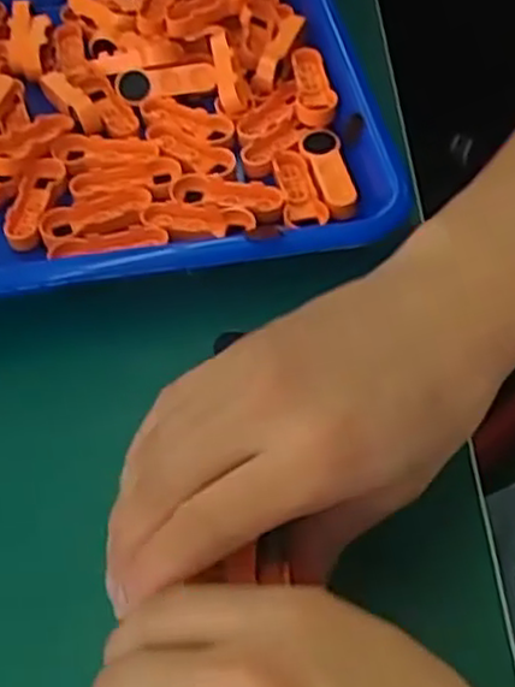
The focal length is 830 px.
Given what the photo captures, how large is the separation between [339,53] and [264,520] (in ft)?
0.838

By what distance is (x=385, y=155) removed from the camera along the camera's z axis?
1.181 ft

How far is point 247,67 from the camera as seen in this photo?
1.366ft

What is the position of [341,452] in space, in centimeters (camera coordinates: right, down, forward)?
(2.2, 2.9, 22.5)

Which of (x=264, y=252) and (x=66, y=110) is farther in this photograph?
(x=66, y=110)

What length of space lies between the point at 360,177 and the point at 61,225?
0.134 meters

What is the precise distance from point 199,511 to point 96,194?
188 mm

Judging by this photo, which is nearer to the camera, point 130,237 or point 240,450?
point 240,450

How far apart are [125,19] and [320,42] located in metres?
0.102

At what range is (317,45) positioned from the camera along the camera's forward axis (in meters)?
0.417

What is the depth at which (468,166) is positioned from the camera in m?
0.697

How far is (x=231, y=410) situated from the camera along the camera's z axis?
23.8cm

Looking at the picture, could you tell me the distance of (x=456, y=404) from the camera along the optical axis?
243 millimetres

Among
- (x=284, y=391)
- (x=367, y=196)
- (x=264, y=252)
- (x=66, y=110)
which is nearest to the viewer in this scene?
(x=284, y=391)

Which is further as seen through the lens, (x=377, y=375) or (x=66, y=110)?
(x=66, y=110)

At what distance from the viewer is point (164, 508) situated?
0.234m

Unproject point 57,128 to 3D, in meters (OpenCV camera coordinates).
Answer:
(-0.095, -0.102, 0.393)

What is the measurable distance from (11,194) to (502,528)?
0.910 ft

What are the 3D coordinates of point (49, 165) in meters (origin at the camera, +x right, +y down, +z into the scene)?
(-0.096, -0.083, 0.384)

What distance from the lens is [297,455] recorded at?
0.733 ft

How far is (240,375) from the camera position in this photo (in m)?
0.244

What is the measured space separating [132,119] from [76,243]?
79 millimetres

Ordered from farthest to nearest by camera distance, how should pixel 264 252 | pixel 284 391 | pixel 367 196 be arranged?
pixel 367 196 → pixel 264 252 → pixel 284 391
